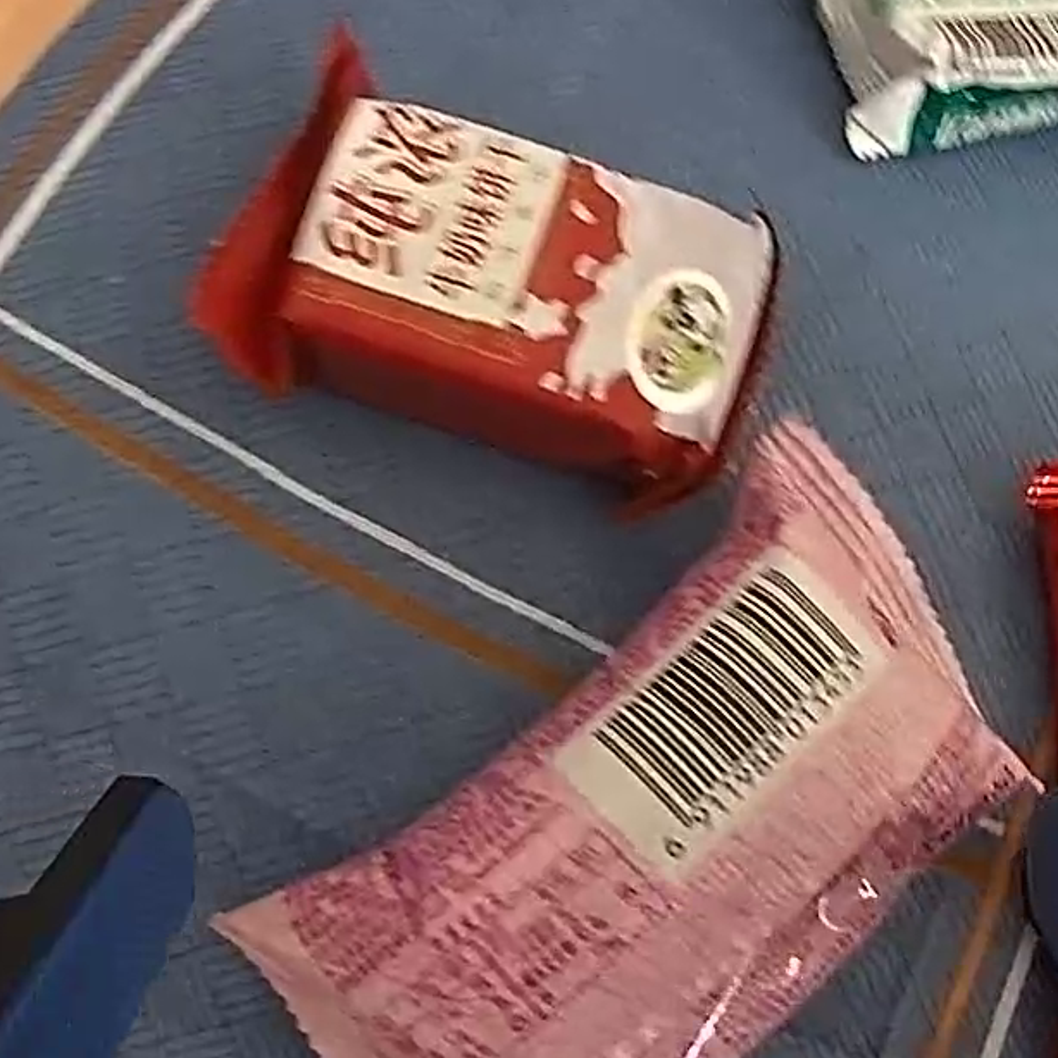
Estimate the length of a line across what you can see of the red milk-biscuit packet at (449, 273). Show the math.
Physical size ≈ 7.2 cm
Opposite edges: (259, 187), (740, 404)
Size in pixels = √((740 - 259)² + (404 - 187)²) = 528 px
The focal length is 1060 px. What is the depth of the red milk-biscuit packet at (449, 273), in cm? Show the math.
Depth = focal length · physical size / size in pixels = 1060 · 7.2 / 528 = 14.5 cm
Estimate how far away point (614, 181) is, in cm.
14.7
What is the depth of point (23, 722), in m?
0.132
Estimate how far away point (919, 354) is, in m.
0.177
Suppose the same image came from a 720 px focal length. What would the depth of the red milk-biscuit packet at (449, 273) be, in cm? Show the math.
Depth = focal length · physical size / size in pixels = 720 · 7.2 / 528 = 9.8 cm
